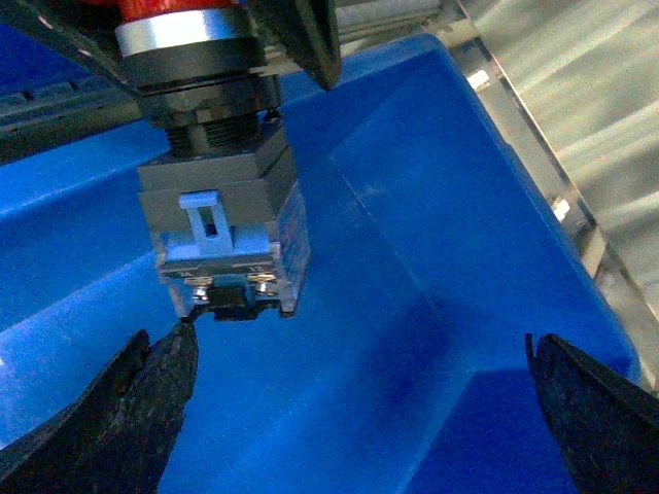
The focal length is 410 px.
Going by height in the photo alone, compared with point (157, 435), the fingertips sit higher.
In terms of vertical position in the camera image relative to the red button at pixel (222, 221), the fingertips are further down.
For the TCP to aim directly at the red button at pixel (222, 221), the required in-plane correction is 31mm to the left and 31mm up.
